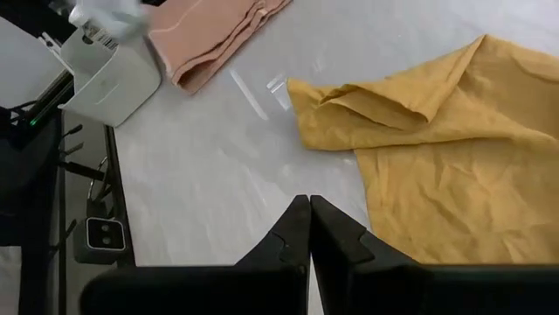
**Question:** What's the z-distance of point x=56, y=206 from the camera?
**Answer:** 2.14 m

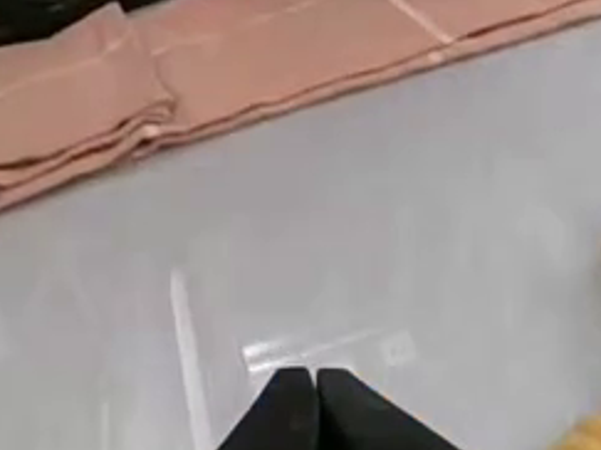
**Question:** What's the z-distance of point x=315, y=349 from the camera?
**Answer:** 0.30 m

